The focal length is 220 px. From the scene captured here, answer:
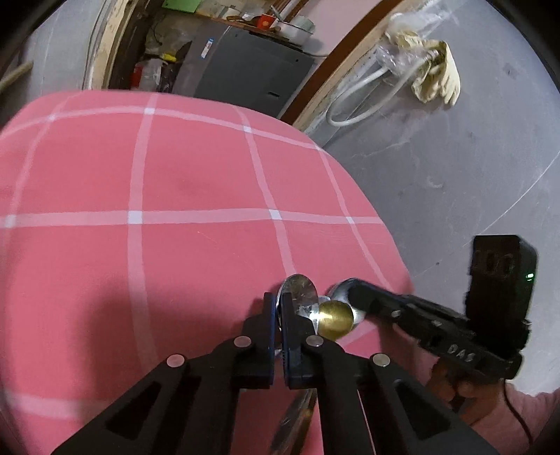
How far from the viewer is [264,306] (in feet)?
0.35

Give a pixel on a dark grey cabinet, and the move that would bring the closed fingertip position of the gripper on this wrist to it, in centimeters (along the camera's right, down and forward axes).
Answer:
(245, 67), offset (-13.2, -79.3, 55.8)

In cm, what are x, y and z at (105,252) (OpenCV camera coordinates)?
(-9.4, 0.5, 9.1)

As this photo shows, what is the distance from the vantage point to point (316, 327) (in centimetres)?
12.0

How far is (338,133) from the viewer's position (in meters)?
0.73

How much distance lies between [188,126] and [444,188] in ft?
2.08

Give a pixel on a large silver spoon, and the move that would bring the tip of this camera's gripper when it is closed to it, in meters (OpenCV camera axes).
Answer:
(299, 292), offset (0.014, -0.005, -0.002)

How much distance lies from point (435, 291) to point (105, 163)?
731 millimetres

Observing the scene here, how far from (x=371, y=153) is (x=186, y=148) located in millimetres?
673

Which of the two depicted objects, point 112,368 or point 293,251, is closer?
point 112,368

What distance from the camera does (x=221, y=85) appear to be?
73.1 centimetres

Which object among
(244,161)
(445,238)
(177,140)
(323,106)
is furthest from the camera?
(323,106)

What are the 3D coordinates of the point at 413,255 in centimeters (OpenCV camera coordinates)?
(41.3, 3.4, 55.5)

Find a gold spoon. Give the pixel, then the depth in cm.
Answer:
(334, 320), 12.2 cm

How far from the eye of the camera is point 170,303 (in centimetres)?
10.0

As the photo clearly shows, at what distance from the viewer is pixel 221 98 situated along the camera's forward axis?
795mm

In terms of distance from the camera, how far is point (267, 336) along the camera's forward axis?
3.31 inches

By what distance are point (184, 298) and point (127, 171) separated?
9.5 cm

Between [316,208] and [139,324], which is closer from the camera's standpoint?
[139,324]

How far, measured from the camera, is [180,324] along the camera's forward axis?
9.7 centimetres
